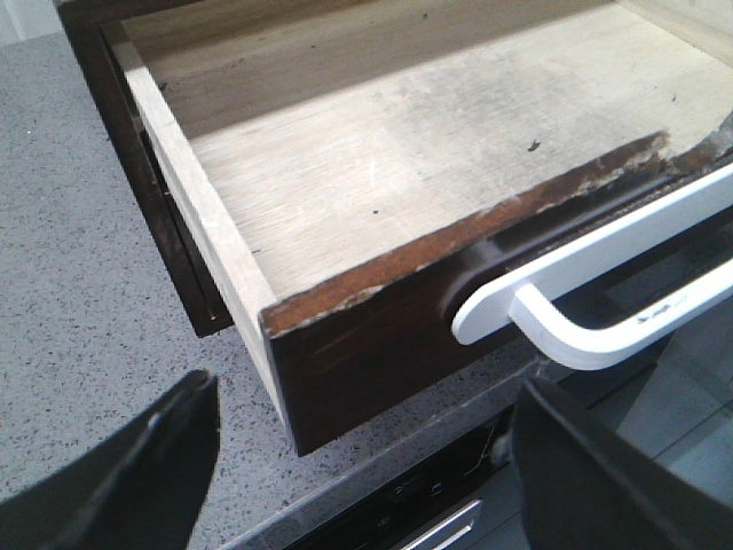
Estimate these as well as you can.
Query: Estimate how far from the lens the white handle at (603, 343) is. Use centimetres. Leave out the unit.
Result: 16
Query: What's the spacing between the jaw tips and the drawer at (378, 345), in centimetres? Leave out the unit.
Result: 5
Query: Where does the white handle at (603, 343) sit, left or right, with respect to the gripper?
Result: right
